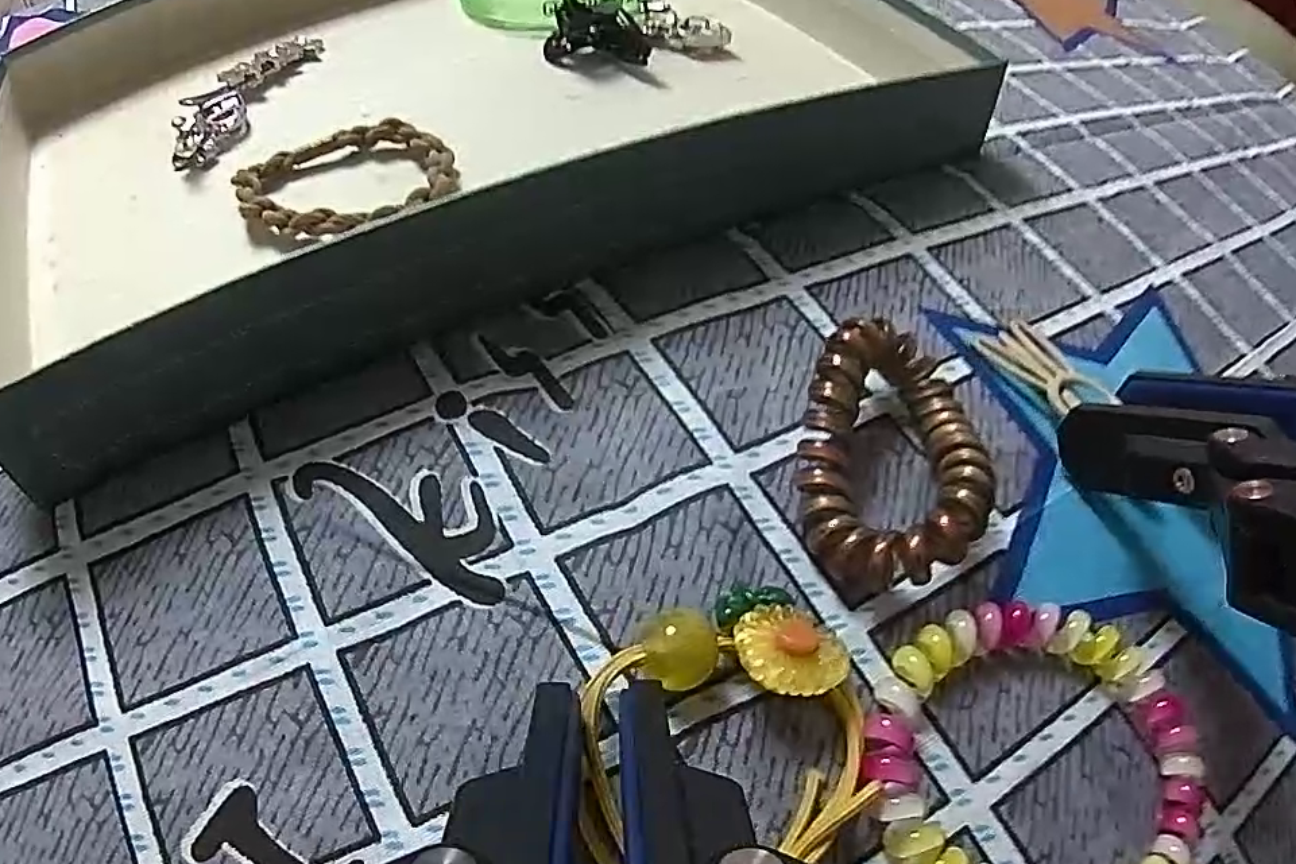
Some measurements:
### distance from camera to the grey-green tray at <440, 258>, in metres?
0.165 metres.

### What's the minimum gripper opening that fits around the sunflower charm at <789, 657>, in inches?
0.8 inches.

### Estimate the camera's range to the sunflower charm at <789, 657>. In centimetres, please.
13.2 centimetres.

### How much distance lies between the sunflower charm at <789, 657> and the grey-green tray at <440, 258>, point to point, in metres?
0.104 metres.

